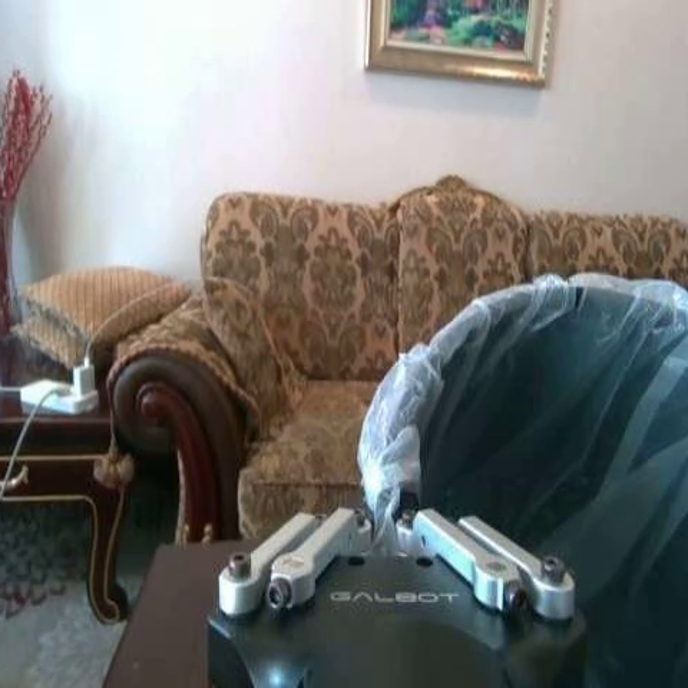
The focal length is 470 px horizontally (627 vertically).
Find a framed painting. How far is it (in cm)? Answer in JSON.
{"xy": [475, 39], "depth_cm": 204.9}
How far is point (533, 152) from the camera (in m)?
2.160
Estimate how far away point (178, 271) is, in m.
2.031
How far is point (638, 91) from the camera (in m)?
2.167
